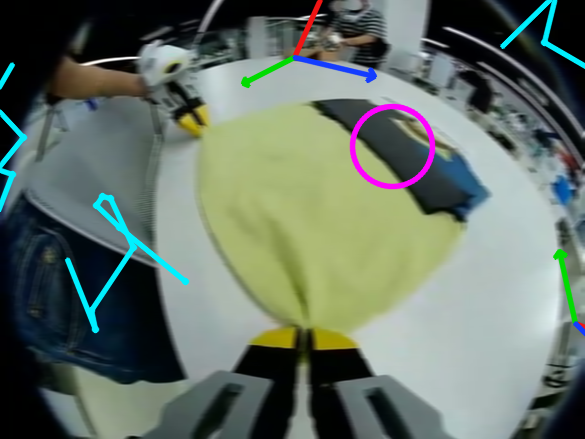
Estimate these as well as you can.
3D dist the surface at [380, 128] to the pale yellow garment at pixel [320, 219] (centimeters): 23
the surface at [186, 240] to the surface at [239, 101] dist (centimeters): 35
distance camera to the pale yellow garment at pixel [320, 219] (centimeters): 16
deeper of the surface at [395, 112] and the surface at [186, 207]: surface at [395, 112]
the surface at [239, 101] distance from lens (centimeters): 34
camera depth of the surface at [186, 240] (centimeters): 15
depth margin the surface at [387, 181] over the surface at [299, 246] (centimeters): 5
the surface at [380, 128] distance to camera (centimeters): 26
